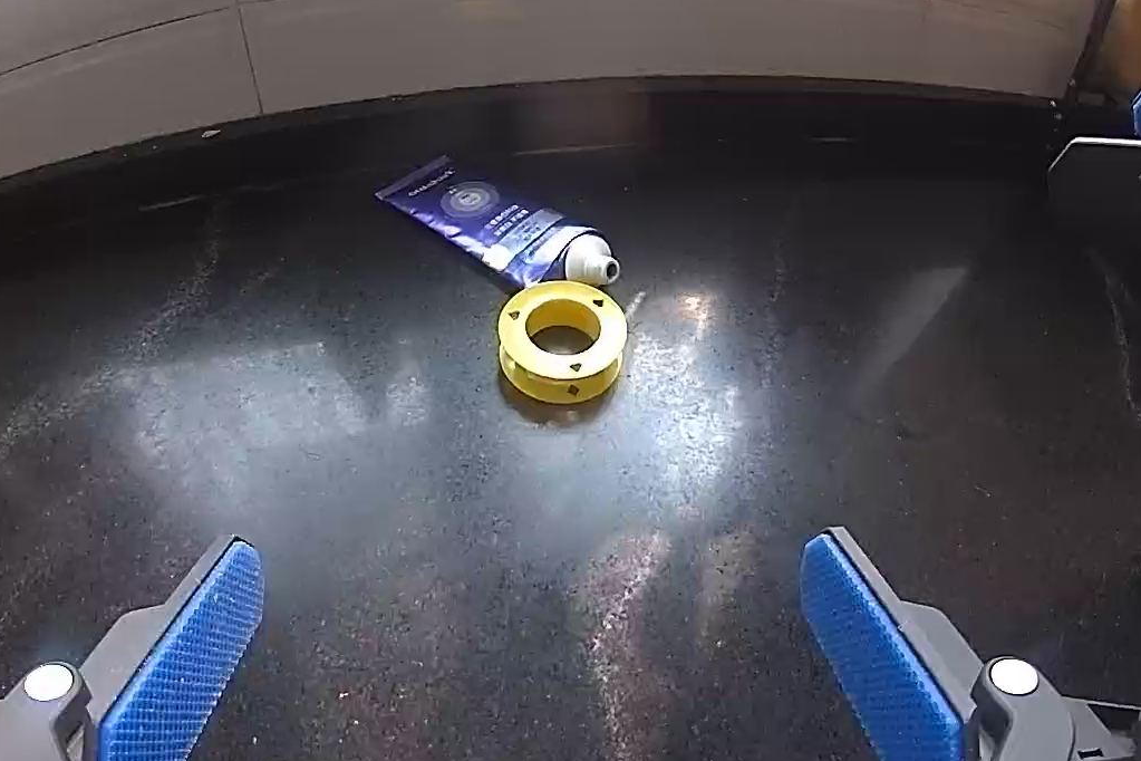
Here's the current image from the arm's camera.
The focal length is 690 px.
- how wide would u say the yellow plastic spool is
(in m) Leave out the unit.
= 0.055
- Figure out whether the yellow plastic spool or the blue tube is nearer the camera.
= yellow plastic spool
